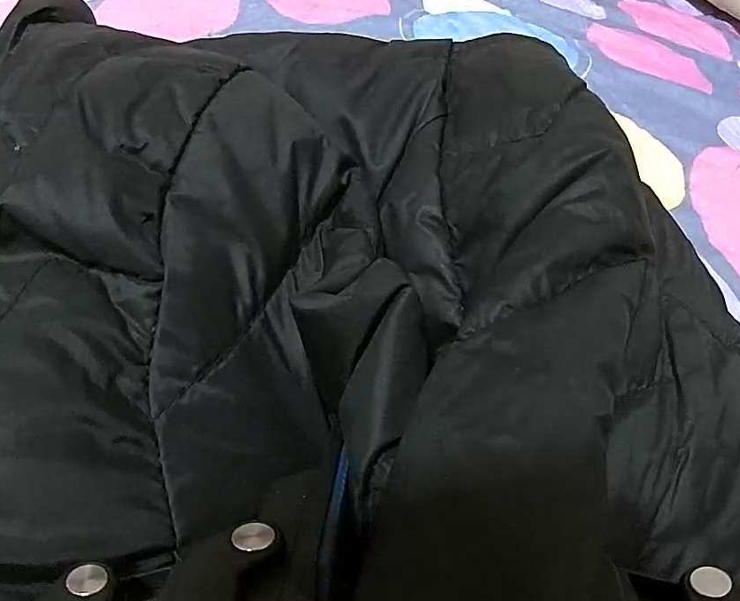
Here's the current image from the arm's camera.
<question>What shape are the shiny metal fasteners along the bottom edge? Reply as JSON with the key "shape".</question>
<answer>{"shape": "round"}</answer>
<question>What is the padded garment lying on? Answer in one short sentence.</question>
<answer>The padded garment is lying on a patterned fabric cover.</answer>
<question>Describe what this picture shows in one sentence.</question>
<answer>A black quilted padded jacket lies crumpled on a bed cover with a colourful pattern, with parts of a gripper with round metal fasteners at the bottom edge.</answer>
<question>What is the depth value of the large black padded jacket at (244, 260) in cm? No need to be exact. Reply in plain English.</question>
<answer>17 centimeters from the camera.</answer>
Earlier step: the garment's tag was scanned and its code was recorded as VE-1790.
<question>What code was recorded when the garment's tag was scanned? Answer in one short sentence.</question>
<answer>The recorded code was VE-1790.</answer>
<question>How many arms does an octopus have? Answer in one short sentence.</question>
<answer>An octopus has eight arms.</answer>
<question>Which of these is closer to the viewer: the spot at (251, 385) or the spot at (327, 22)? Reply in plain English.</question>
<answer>The spot at (251, 385), it seems.</answer>
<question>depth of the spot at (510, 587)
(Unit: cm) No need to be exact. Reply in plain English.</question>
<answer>It's roughly 7 centimeters from the lens.</answer>
